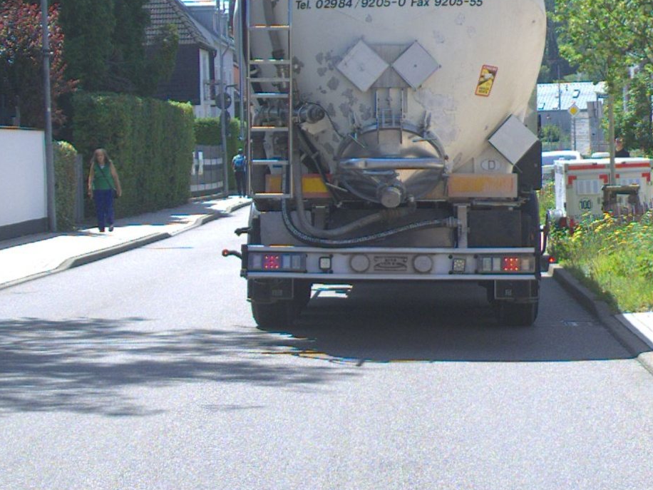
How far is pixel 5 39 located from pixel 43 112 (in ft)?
5.20

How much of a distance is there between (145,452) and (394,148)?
660cm

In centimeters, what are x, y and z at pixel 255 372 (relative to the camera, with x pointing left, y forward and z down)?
(49, 1704, 88)

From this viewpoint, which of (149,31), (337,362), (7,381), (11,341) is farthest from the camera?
(149,31)

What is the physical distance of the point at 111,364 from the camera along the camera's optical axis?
703 inches

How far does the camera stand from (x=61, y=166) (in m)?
44.4

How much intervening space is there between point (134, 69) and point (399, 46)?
4233 cm

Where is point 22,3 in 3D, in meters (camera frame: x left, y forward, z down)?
(6.74, 54.44, -5.32)

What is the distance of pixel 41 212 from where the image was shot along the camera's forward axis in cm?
4223

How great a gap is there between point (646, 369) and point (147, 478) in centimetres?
639

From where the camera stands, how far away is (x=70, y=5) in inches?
2204

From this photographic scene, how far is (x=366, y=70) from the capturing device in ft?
61.1

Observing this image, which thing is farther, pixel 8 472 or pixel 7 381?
pixel 7 381

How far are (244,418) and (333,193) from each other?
5.24 meters

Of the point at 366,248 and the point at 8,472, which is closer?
the point at 8,472

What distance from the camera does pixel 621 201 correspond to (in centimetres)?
3249

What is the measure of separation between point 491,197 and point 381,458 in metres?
7.34

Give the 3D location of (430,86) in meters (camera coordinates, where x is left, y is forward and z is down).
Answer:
(-0.79, 18.64, -1.20)

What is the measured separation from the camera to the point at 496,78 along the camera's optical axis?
1880cm

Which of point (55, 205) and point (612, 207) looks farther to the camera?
point (55, 205)

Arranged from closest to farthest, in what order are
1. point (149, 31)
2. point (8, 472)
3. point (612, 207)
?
1. point (8, 472)
2. point (612, 207)
3. point (149, 31)

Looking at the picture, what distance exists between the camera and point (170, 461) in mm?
12267

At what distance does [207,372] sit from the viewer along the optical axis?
675 inches
